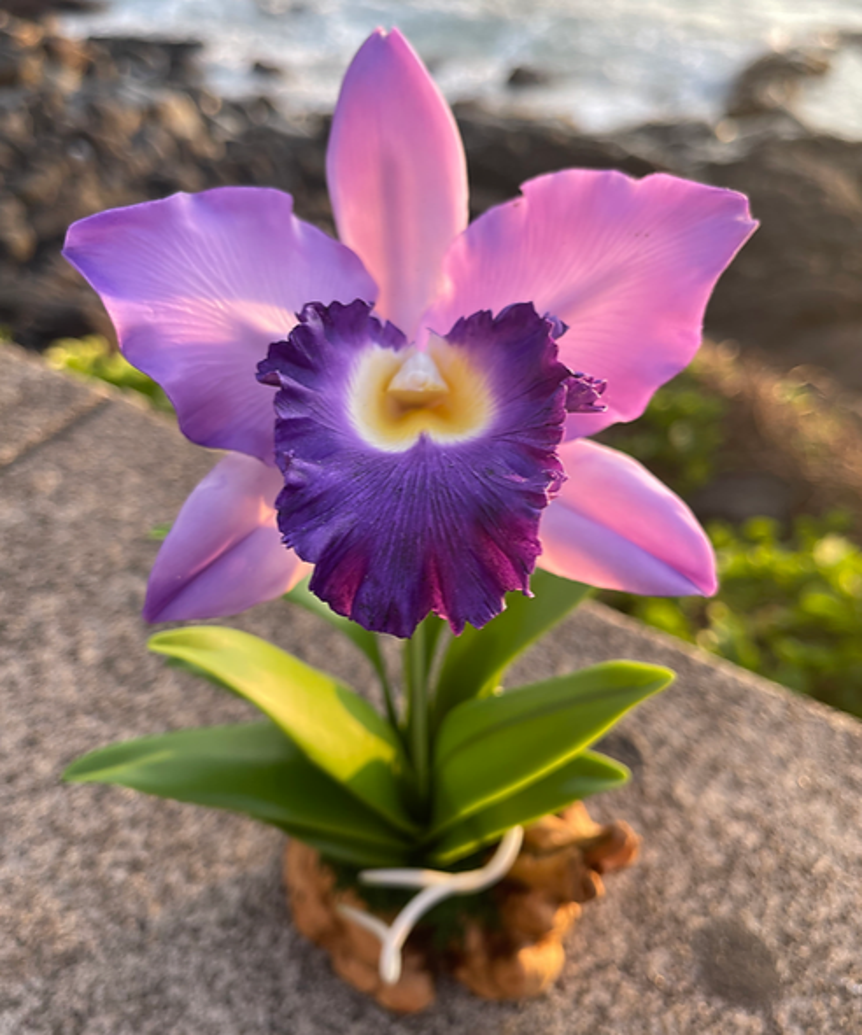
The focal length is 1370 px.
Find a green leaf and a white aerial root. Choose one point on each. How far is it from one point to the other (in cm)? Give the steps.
Green leaf: at (249, 785), depth ≈ 28.4 cm
White aerial root: at (426, 897), depth ≈ 29.0 cm
Difference in the image plane ≈ 4.4 cm
Depth difference = 29.0 - 28.4 = 0.6 cm
Total distance = √(difference in the image plane² + depth difference²) = √(4.4² + 0.6²) = 4.4 cm
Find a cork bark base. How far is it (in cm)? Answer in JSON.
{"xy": [480, 950], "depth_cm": 30.6}
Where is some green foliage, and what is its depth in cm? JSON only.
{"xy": [365, 755], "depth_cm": 28.4}
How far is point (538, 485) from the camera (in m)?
0.213
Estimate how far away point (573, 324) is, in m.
0.234
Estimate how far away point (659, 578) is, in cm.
23.7
